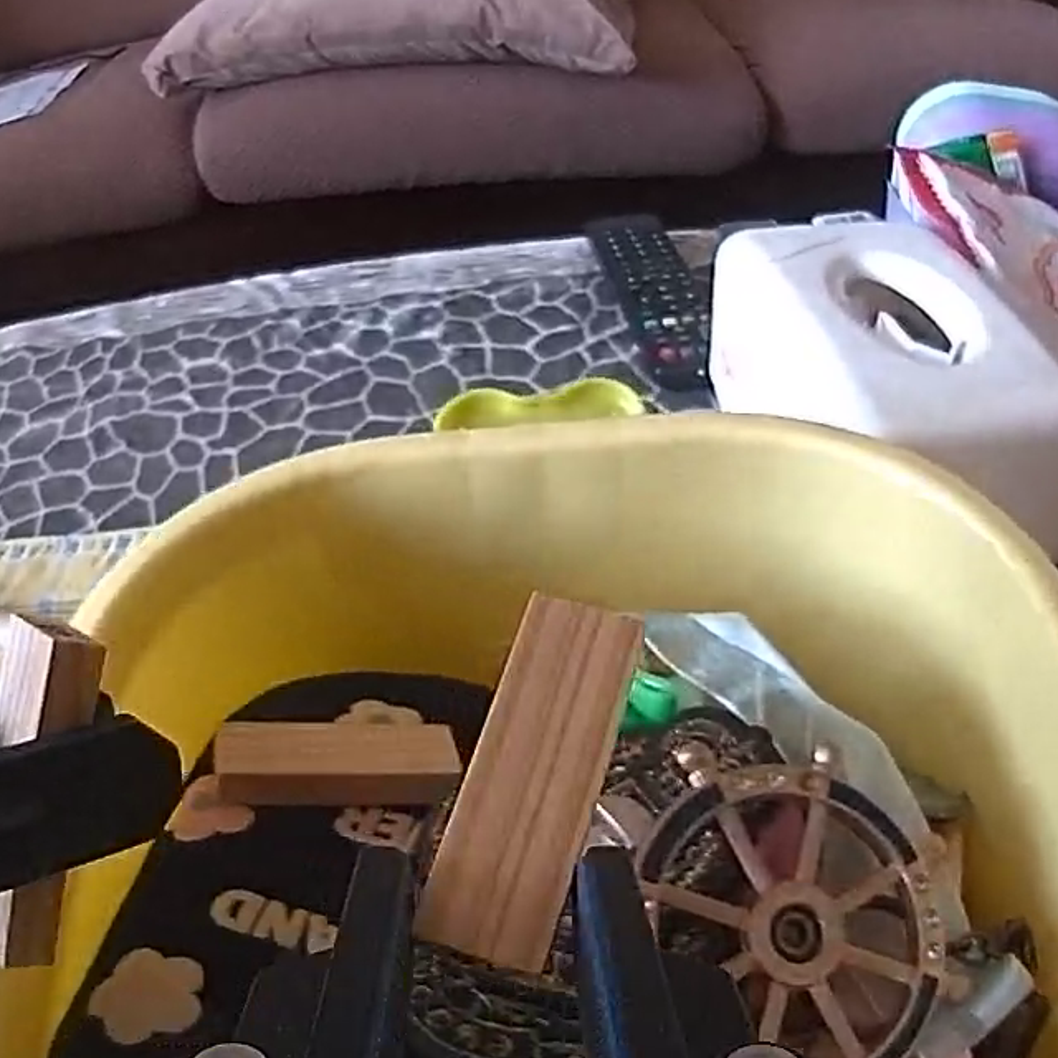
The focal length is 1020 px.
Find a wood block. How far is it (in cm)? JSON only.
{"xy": [526, 800], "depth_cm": 12.6}
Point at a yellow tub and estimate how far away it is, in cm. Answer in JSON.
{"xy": [389, 554], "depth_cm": 24.9}
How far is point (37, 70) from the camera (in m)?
1.222
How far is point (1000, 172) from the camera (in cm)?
48.3
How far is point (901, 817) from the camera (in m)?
0.184
